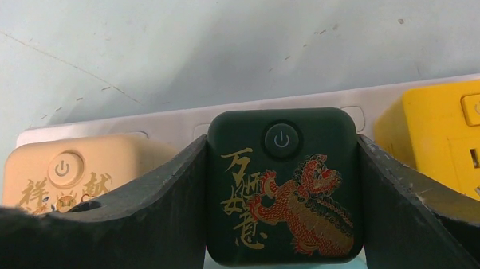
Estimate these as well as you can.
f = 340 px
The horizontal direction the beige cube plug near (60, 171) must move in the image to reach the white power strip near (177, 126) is right.
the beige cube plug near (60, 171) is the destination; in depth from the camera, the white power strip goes closer
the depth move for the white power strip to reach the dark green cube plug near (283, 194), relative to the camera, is closer
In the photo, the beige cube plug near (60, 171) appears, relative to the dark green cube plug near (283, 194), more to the left.
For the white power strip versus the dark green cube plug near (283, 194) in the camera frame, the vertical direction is up.
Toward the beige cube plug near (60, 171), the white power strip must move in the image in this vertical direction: down.
